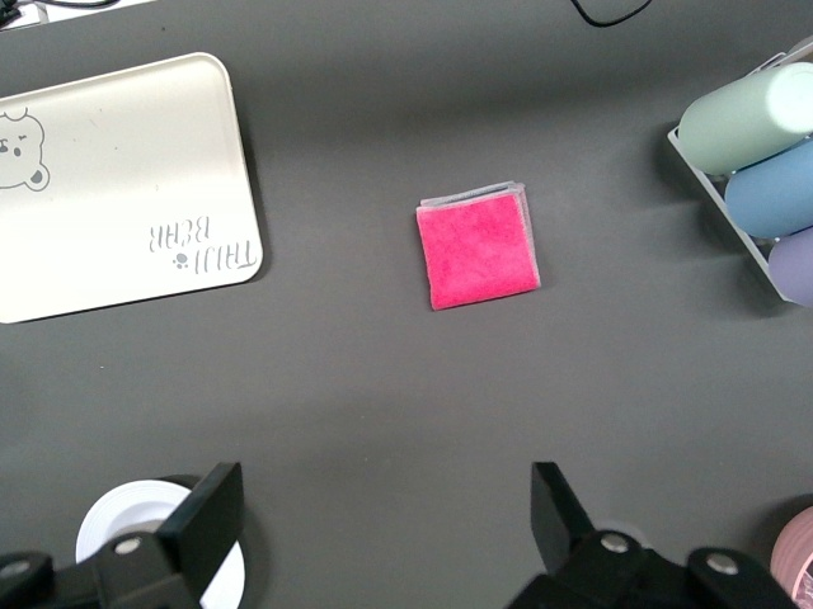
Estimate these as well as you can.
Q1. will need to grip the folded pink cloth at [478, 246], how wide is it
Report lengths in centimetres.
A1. Approximately 11.7 cm.

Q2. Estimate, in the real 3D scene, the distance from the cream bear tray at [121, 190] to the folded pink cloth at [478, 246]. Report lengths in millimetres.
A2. 436 mm

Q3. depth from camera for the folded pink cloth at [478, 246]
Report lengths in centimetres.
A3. The camera is 53.6 cm from the folded pink cloth at [478, 246].

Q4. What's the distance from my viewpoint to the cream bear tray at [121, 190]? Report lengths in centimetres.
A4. 59.4 cm from the camera.

